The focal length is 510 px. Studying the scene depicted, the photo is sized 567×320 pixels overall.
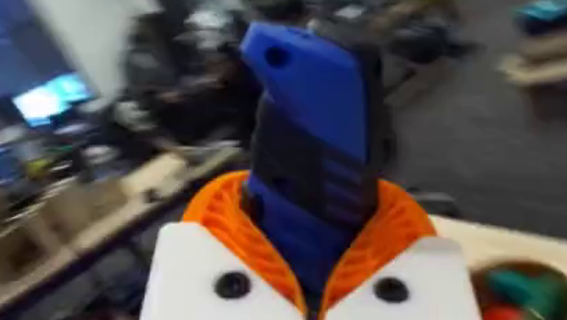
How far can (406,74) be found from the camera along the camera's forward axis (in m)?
4.787

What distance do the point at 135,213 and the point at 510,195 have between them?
5.787 ft

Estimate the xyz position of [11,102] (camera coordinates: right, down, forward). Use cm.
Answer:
(-285.6, -61.1, 543.7)

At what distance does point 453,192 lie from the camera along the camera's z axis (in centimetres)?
273.7

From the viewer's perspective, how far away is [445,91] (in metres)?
4.232

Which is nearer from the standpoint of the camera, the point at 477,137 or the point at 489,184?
the point at 489,184

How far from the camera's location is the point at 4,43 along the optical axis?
18.157 feet

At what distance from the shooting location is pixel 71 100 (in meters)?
5.886

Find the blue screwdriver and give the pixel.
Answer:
[313,141]

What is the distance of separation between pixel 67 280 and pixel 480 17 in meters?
5.015

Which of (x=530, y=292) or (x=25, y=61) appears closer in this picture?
(x=530, y=292)

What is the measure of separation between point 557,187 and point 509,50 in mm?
2306

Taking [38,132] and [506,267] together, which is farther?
[38,132]

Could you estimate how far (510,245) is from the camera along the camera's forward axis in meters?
0.699

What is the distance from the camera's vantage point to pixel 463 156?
307.3cm

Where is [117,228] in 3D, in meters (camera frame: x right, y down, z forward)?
(-0.673, 0.279, 2.101)

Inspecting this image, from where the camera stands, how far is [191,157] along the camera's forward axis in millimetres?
2494

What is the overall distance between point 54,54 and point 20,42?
360 millimetres
